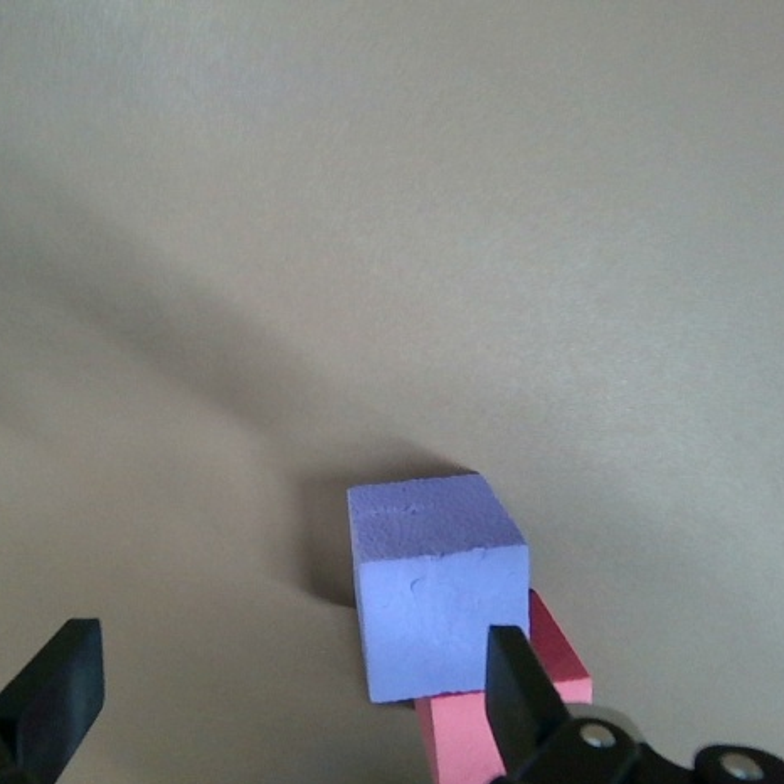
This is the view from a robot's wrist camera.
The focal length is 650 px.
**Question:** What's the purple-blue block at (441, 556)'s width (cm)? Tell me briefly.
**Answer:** About 5.8 cm, judging by the image.

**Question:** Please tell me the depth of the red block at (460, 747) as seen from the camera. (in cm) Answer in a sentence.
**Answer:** It's about 24.2 cm away.

